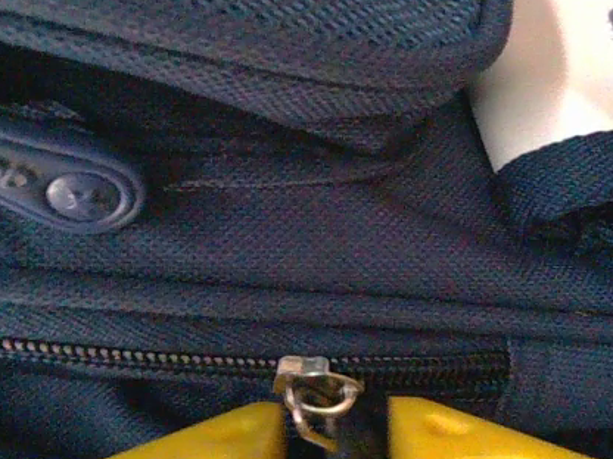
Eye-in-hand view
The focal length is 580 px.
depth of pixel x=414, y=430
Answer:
Roughly 3.1 inches.
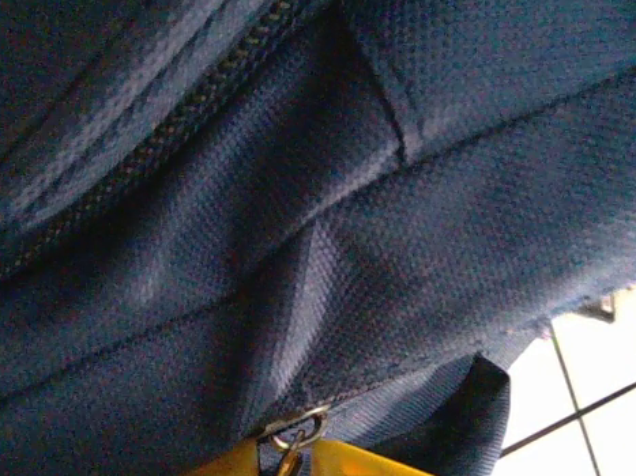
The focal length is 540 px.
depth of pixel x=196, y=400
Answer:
Roughly 2.6 inches.
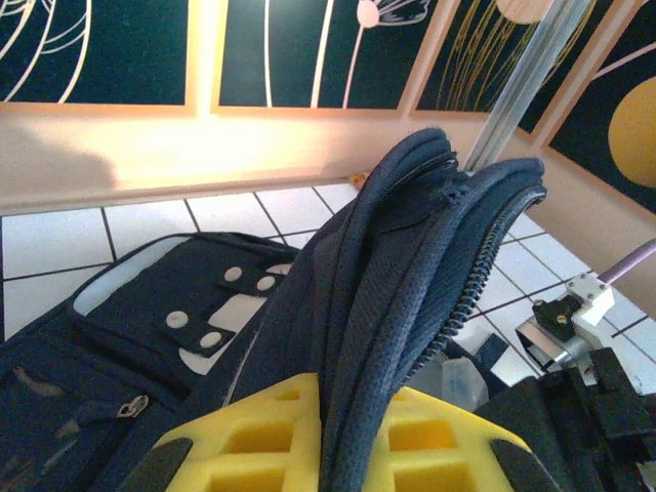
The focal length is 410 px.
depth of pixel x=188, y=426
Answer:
Roughly 2.7 inches.
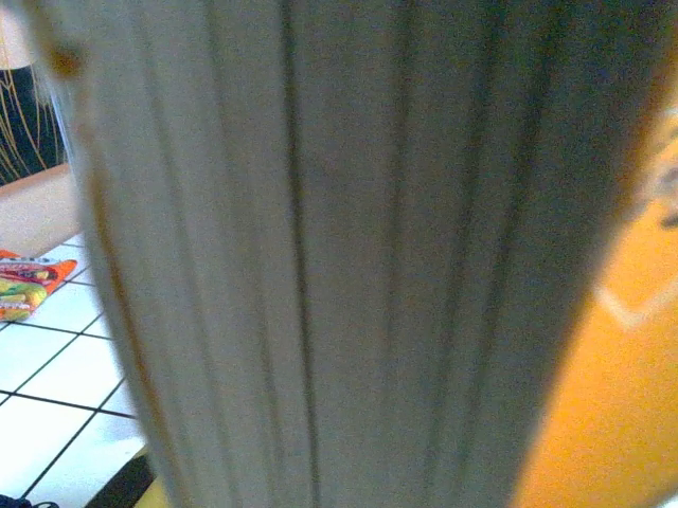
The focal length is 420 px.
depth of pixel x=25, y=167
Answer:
Roughly 27.1 inches.
